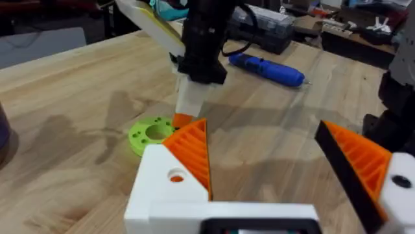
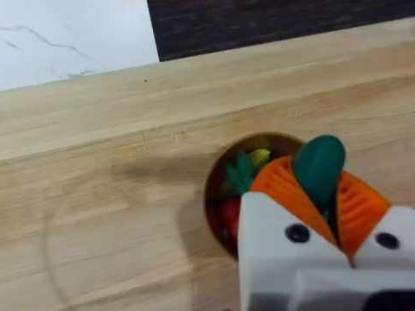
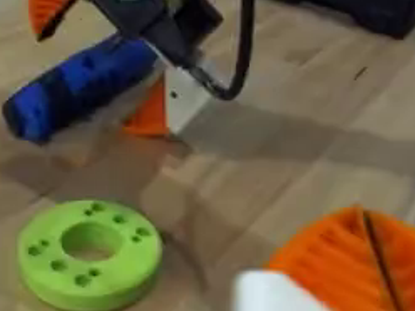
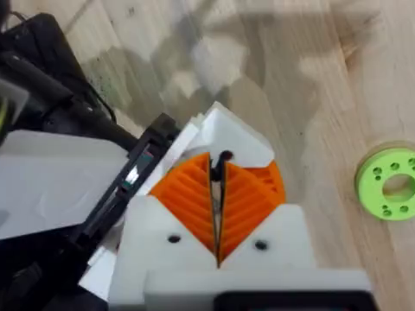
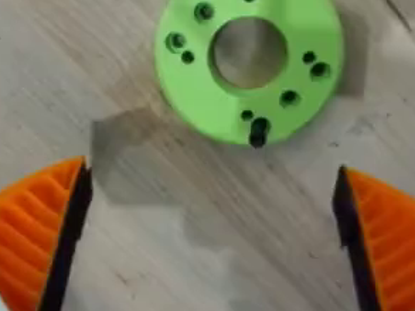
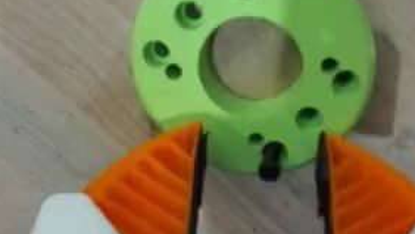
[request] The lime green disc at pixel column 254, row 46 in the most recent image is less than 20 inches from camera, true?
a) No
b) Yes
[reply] b)
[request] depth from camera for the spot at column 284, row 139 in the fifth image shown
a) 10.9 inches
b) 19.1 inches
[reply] a)
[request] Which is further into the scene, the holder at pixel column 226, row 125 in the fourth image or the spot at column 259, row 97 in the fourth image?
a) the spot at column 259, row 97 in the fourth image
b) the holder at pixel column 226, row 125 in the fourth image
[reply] a)
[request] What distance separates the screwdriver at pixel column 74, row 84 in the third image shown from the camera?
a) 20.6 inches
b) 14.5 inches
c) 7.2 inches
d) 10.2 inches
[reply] a)
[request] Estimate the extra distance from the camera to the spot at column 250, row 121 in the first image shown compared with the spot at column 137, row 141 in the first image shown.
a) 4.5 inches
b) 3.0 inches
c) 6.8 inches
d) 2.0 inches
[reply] a)
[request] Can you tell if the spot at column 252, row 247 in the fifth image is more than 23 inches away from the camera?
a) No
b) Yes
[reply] a)
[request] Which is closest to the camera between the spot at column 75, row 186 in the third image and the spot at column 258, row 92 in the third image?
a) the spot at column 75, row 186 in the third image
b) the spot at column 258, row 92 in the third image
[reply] a)
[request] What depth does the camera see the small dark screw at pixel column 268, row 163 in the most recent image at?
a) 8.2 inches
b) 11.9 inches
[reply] a)
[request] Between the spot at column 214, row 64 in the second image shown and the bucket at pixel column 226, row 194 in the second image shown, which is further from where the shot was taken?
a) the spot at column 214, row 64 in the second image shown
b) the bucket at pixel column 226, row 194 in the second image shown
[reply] a)
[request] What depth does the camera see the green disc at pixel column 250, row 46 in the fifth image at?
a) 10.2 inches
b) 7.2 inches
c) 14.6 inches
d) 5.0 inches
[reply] a)
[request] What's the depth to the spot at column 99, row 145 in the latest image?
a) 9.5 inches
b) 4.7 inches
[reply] a)
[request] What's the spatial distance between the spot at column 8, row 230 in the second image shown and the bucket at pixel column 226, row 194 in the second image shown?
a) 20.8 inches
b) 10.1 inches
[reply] b)
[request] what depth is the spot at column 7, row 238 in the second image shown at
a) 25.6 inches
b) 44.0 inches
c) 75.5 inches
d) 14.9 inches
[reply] d)
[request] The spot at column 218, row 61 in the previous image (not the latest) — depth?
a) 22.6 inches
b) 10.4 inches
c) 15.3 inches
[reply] b)
